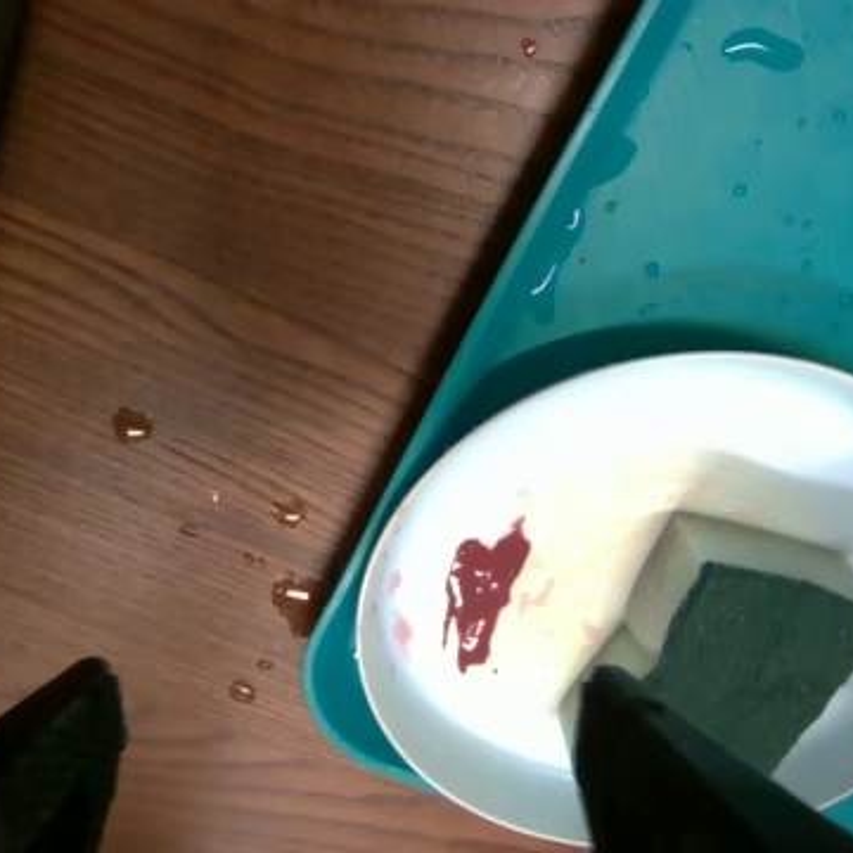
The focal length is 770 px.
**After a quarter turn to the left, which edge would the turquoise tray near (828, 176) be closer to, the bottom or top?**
Top

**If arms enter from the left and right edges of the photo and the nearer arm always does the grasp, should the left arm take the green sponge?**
No

